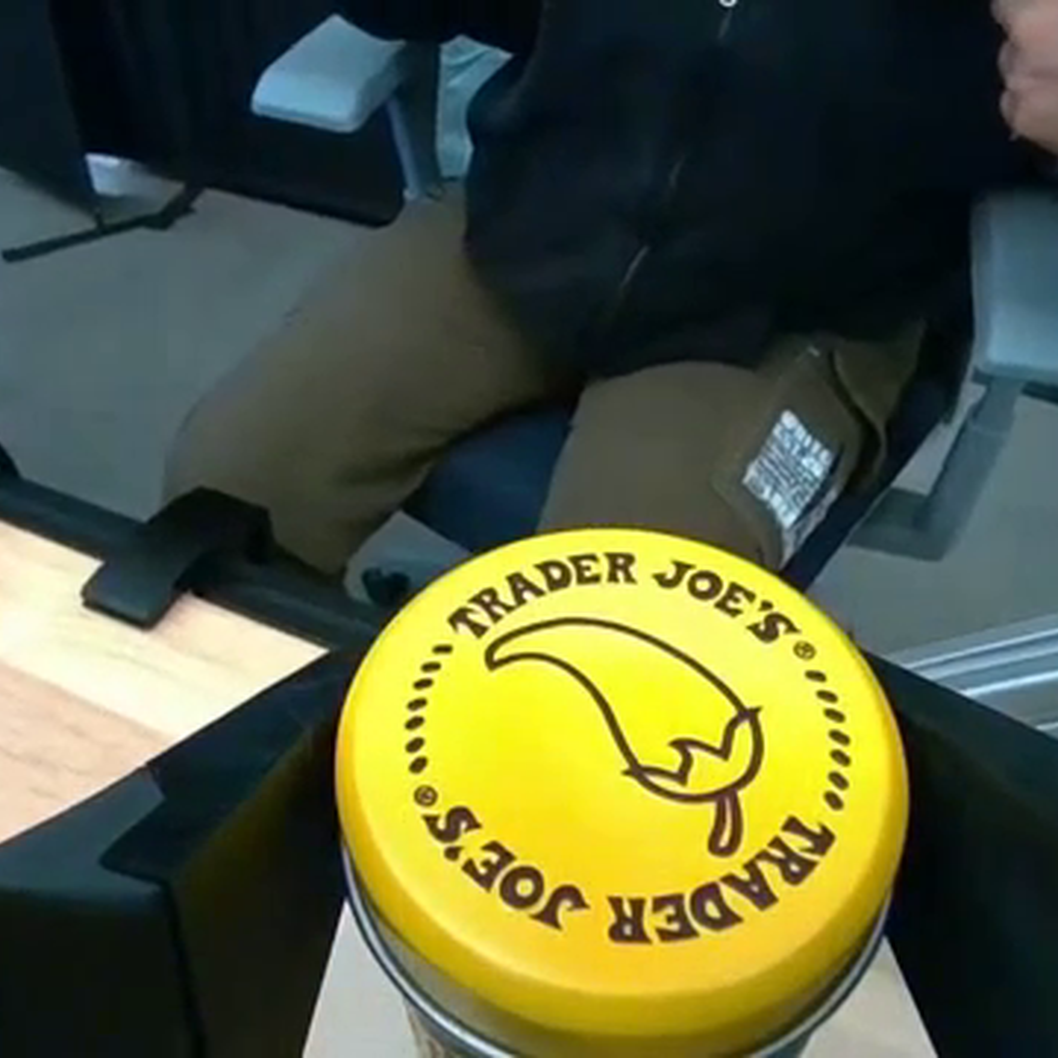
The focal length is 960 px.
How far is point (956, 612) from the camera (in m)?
1.303
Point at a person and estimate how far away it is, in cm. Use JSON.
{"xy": [674, 265], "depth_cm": 74.1}
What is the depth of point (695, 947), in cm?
6.7
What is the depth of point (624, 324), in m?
0.784
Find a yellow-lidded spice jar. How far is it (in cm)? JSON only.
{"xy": [624, 771], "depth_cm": 7.6}
